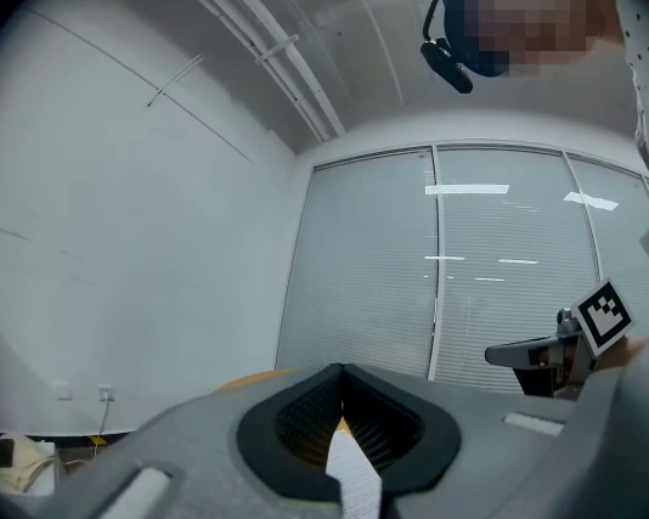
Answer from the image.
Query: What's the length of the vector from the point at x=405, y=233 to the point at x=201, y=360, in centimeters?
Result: Around 163.6 centimeters.
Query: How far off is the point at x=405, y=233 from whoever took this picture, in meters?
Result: Around 1.141 meters.
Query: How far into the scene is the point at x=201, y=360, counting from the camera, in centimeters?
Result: Around 103.5 centimeters.
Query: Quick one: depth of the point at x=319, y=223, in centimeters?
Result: Around 153.4 centimeters.
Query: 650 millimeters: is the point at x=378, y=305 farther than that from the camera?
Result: Yes.
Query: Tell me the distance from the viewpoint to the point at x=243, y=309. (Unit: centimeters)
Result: Around 138.8 centimeters.
